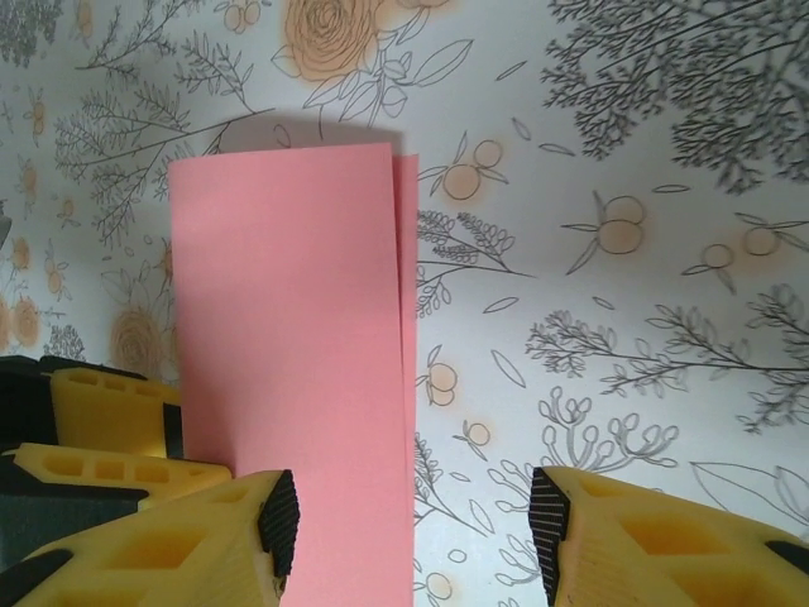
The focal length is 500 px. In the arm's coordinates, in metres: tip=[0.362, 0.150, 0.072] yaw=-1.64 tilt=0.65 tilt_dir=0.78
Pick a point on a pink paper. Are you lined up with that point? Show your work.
Pink paper: pixel (291, 296)
Where the gripper would land if lowered straight down: (513, 418)
Gap right in the picture ≈ -0.072 m
Gap up in the picture ≈ 0.037 m
Picture right, in the arm's axes = (cos(yaw), sin(yaw)) = (cos(-1.64), sin(-1.64)) = (-0.069, -0.998)
Picture up, in the arm's axes = (-sin(yaw), cos(yaw)) = (0.998, -0.069)
Move = gap right * picture right + gap up * picture up = -0.072 * (-0.069, -0.998) + 0.037 * (0.998, -0.069) = (0.042, 0.069) m
Target = tip + move = (0.362, 0.150) + (0.042, 0.069) = (0.404, 0.219) m
Length of the move = sqrt(0.042^2 + 0.069^2) = 0.081 m
Lined up (within 0.02 m)? 0.081 >= 0.02, so no
